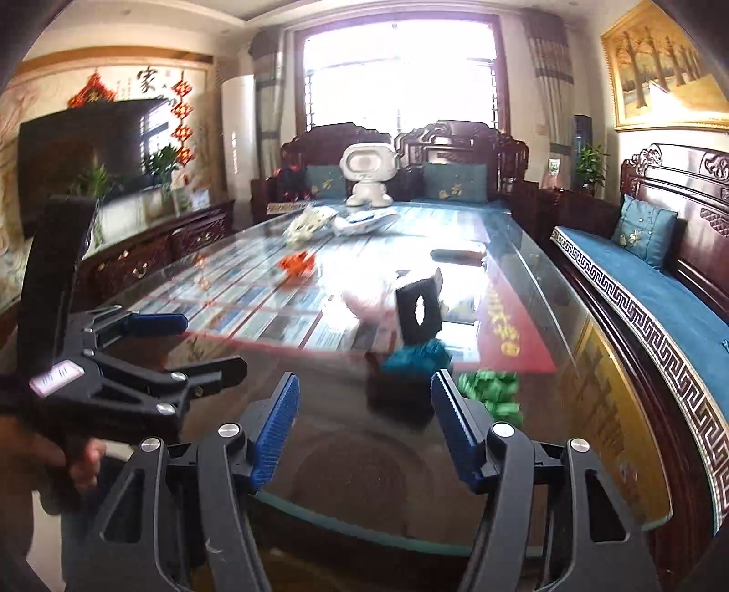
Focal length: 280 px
Question: Looking at this photo, what's the depth of the point at (311, 491) in cm? Leave out the unit.
Answer: 16.6

Question: what is distance between the green wad near (492, 387) and the orange-red wad near (296, 264)
Give it in cm. Leave out the unit.
Answer: 38.5

Question: Say how far the point at (331, 102) is from the black bin near (419, 303). Give it in cm. Leave out the unit.
Answer: 277.6

Question: Between the pale pink wad near (369, 303) and the teal wad near (417, 355), how far is it in cm? Leave out the unit.
Answer: 9.1

